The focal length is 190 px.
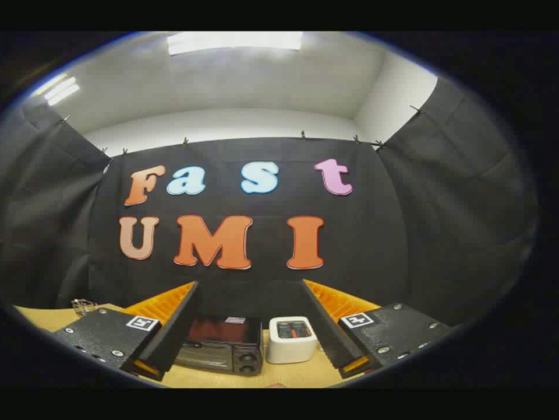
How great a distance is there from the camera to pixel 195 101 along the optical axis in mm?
1596

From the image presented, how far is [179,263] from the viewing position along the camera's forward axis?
2.615 feet

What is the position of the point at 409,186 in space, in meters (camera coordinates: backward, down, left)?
(-0.904, -0.161, -0.761)

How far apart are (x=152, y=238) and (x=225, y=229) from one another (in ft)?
1.334

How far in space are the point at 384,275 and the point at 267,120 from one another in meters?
1.790

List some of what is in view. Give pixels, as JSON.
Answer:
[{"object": "white boxy appliance", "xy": [292, 340]}, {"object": "closed black toaster oven", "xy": [221, 345]}, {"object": "wooden table", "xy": [297, 376]}]

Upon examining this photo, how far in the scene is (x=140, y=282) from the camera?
747 mm

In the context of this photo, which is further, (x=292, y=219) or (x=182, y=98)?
(x=182, y=98)

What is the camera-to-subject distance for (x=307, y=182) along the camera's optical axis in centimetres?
98.1

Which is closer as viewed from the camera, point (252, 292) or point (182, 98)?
point (252, 292)

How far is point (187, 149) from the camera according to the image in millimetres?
1035

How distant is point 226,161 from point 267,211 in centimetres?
40.5

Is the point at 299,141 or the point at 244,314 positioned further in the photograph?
the point at 299,141

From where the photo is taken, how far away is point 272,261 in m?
0.843

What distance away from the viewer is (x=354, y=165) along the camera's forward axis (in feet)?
3.459

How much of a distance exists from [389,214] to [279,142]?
784 millimetres

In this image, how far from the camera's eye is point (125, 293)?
0.711m

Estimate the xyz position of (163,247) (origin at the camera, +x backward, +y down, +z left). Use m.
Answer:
(-0.819, 0.214, 0.579)
